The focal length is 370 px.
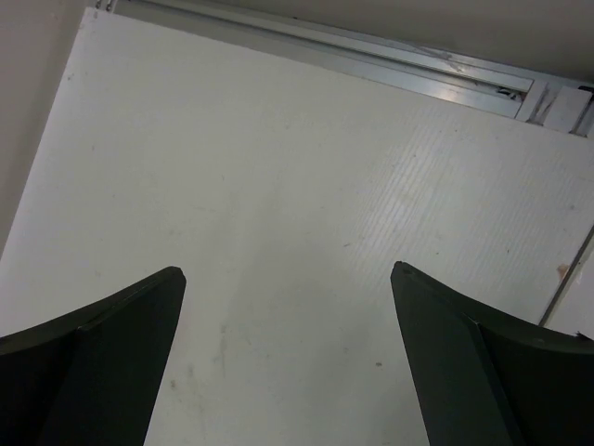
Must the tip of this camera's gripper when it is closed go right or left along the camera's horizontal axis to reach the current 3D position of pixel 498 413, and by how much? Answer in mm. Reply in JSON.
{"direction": "right", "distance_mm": 43}

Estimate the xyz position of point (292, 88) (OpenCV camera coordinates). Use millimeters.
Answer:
(-6, -140, 371)

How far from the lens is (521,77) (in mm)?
301

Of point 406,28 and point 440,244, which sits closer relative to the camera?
point 440,244

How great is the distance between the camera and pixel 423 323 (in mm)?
110

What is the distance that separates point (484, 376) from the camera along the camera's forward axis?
0.07 metres

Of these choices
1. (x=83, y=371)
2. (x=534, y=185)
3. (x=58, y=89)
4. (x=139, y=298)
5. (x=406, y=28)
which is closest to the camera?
(x=83, y=371)

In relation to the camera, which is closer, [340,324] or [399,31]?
[340,324]

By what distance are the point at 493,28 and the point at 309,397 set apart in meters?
0.35

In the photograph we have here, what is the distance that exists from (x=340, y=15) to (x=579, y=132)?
0.821 ft

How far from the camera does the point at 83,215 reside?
0.51 meters

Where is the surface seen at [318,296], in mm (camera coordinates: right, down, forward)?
(19, 65, 336)

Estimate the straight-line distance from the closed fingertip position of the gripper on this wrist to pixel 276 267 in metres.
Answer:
0.21

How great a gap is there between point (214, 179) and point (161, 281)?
0.29 m

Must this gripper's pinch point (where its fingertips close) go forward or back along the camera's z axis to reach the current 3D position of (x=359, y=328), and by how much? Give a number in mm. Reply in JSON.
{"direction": "forward", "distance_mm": 167}

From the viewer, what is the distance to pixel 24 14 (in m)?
0.51

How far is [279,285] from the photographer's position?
35.5 cm

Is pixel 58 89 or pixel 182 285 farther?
pixel 58 89

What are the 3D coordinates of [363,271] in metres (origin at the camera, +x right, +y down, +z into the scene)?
(0.057, 0.040, 0.320)

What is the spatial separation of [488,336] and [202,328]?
0.36 meters

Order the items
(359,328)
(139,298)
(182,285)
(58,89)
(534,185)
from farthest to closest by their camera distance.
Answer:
(58,89) → (359,328) → (534,185) → (182,285) → (139,298)

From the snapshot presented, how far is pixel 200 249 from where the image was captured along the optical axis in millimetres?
404

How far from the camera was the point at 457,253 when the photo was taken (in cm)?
28.8

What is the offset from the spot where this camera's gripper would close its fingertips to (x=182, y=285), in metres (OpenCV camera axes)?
(-0.043, 0.005, 0.002)

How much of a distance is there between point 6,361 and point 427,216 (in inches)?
11.32

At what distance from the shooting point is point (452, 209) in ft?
0.96

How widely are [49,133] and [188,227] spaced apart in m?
0.34
